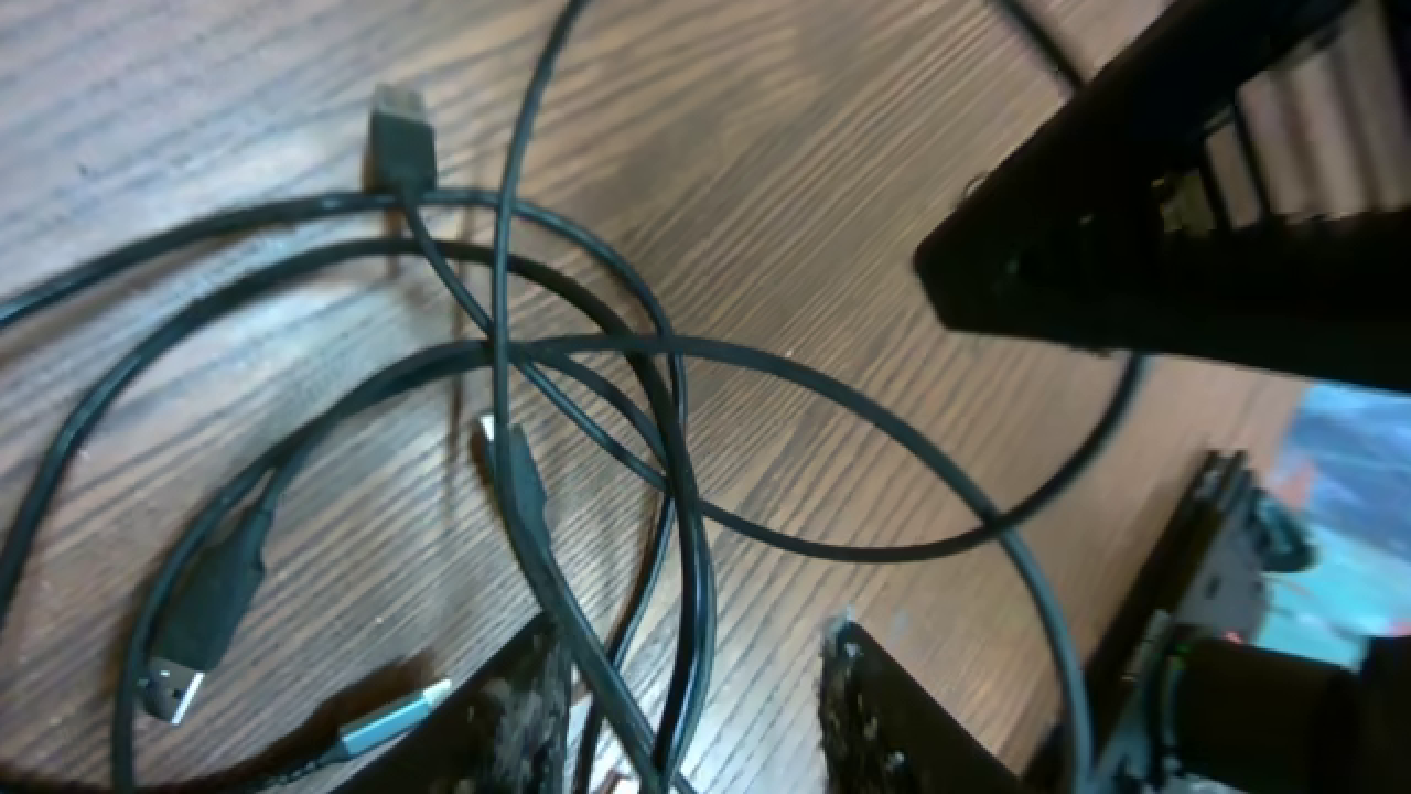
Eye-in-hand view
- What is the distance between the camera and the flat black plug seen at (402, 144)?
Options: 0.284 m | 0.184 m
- 0.184 m
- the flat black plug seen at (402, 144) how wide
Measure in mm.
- 16 mm
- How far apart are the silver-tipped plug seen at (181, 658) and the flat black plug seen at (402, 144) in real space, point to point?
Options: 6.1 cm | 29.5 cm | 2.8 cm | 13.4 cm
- 13.4 cm
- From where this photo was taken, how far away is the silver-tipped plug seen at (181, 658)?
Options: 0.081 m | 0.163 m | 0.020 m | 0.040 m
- 0.163 m
